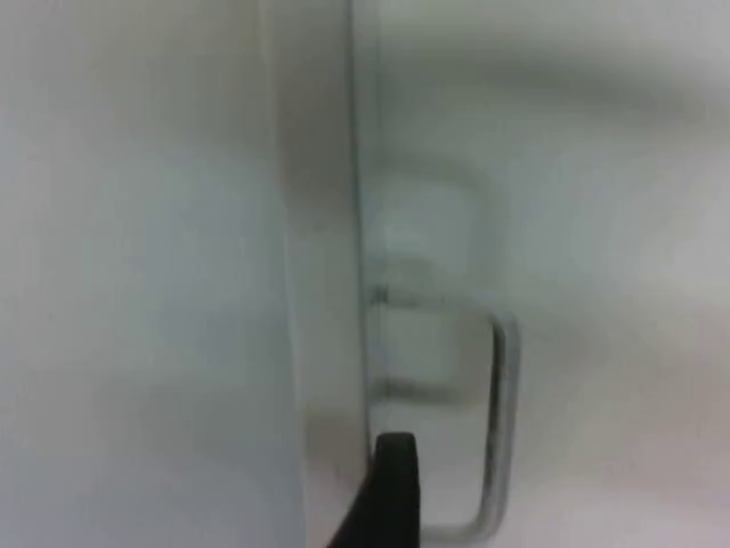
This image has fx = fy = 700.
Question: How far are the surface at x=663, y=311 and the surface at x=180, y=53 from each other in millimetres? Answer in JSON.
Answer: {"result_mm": 135}

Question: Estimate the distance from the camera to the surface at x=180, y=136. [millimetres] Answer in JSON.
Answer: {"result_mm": 182}

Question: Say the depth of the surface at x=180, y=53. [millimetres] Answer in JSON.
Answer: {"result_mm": 175}

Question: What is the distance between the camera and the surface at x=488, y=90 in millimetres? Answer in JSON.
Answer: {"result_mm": 164}

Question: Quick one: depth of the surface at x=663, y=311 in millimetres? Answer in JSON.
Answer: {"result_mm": 172}

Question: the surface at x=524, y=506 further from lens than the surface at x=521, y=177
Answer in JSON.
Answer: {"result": true}

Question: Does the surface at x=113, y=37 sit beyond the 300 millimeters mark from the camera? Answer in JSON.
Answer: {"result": false}

